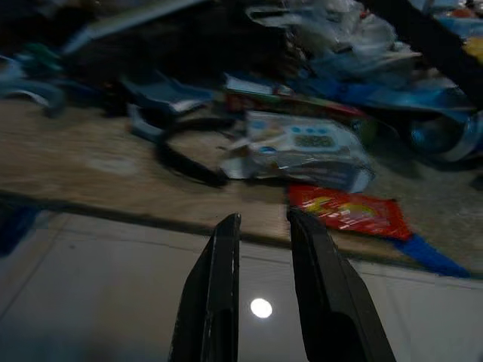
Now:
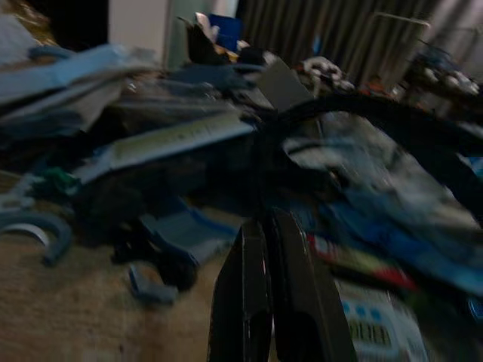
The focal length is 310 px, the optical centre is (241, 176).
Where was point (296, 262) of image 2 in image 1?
on the gripper
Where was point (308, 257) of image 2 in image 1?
on the gripper
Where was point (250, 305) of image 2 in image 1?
on the gripper
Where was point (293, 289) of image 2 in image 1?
on the gripper
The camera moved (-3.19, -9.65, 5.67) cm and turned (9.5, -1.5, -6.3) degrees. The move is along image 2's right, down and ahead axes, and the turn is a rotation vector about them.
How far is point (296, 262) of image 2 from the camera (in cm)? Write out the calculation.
Same point in image 1: it moves with the camera, so can't triangulate
Estimated depth ≈ 7.0 cm
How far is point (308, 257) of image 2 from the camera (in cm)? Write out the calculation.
Same point in image 1: it moves with the camera, so can't triangulate
Estimated depth ≈ 7.1 cm
